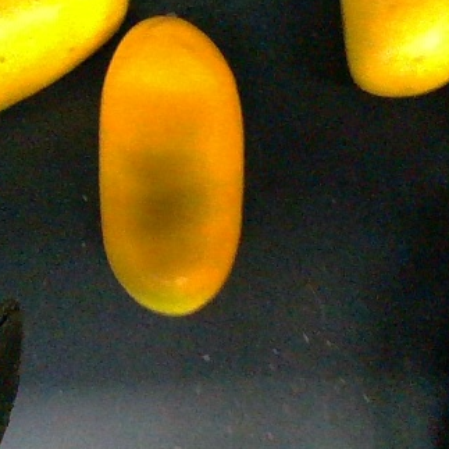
If the mango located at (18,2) slid straight toward the gripper, which way would it move across this image, left or right?
Right

If the mango slid straight toward the gripper, which way would it move across this image, right or left?
Right

